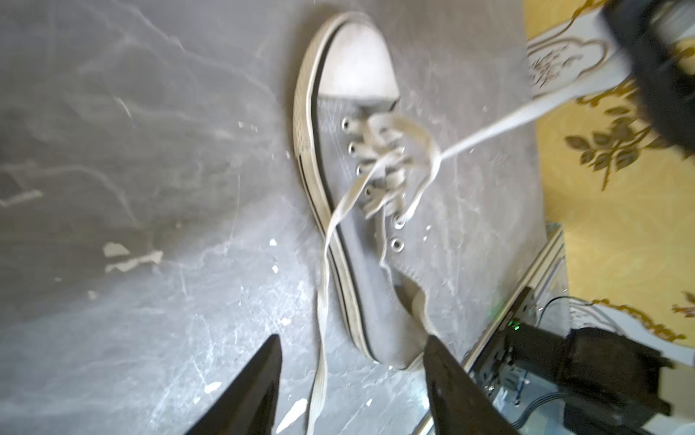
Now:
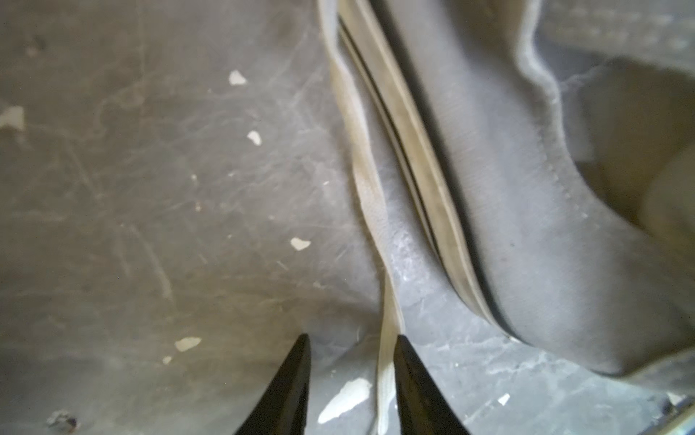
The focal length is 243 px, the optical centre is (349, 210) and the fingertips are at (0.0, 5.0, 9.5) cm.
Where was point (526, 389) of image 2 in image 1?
[379, 394]
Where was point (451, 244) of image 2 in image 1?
[354, 321]
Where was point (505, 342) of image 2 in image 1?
[371, 368]
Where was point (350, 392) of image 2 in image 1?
[296, 408]
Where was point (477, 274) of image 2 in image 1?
[363, 333]
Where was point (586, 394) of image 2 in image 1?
[403, 394]
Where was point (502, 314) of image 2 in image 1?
[371, 350]
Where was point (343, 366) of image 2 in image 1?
[295, 392]
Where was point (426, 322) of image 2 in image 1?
[337, 361]
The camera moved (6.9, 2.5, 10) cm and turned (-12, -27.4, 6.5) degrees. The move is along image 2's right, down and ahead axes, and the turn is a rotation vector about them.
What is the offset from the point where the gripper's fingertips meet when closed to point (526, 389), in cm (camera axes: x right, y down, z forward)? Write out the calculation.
Same point in image 1: (379, 394)
Lens distortion: small, but non-square pixels can throw off triangulation
Depth by eye ≈ 12.0 cm
Right of the camera ≈ 8.8 cm
Down from the camera ≈ 8.3 cm
Offset = (right, down, depth) - fingertips = (8.8, 8.3, 12.0) - (0.0, 5.0, 9.5) = (8.8, 3.3, 2.5) cm
Is that point where the fingertips would close? no
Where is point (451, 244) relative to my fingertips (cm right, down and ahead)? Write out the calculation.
Same point in image 1: (354, 321)
Lens distortion: small
Corrected for the turn = (354, 321) rotated by (12, 27.4, -6.5) degrees = (488, 266)
Shift in x = 488 - 451 = 37 px
Pixels from centre = 488 - 349 = 139 px
Depth = (focal length × move right - pixels from centre × move ahead) / shift = (243 × 6.9 - 139 × 10) / 37 = (1676.7 - 1390) / 37 = 286.7 / 37 = 7.7 cm
Right of the camera = (x - centre x) × depth / focal length = (451 - 349) × 7.7 / 243 = 3.2 cm
Down from the camera = (y - centre y) × depth / focal length = (244 - 210) × 7.7 / 243 = 1.1 cm
Offset = (right, down, depth) - fingertips = (3.2, 1.1, 7.7) - (0.0, 5.0, 9.5) = (3.2, -3.9, -1.8) cm
Is that point where the fingertips would close? no
